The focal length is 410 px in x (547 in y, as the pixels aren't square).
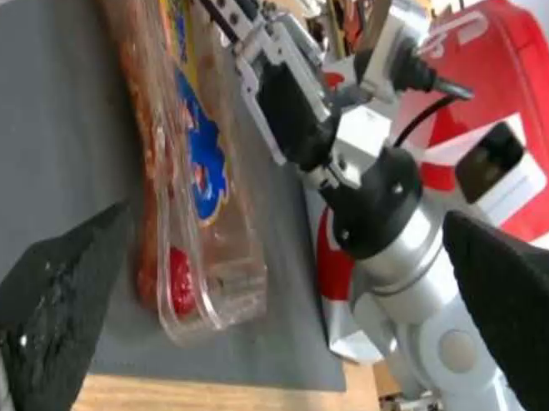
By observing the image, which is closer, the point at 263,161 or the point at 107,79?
the point at 107,79

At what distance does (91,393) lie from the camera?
0.162 metres

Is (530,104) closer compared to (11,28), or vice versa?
(11,28)

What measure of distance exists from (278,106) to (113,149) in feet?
0.322

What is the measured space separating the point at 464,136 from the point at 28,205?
0.377 m

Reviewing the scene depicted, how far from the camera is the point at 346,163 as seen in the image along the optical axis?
25.4cm

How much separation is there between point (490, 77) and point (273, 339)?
27.5cm

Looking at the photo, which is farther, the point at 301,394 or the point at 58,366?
the point at 301,394

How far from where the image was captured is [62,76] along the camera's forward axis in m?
0.189

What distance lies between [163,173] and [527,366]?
0.161 metres

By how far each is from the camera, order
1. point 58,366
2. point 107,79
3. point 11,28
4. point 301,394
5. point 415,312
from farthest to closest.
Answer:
point 301,394, point 415,312, point 107,79, point 11,28, point 58,366

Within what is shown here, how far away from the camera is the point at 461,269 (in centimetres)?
11.8

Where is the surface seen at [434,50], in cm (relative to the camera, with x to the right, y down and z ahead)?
(16.7, -12.2, 43.9)

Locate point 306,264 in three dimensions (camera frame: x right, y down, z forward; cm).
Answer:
(3.7, 5.3, 48.3)

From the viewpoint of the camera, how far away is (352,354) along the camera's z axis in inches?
20.80

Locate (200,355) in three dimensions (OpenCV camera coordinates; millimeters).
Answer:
(-45, 68, 241)

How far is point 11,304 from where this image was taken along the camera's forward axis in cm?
7.9

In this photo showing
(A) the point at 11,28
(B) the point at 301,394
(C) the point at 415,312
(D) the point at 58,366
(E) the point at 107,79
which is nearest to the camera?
(D) the point at 58,366

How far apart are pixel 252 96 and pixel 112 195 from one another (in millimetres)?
98

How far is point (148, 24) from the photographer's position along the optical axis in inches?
8.45

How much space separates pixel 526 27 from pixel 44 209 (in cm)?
42.0

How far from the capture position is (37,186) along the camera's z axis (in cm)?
16.2

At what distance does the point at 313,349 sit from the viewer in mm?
438
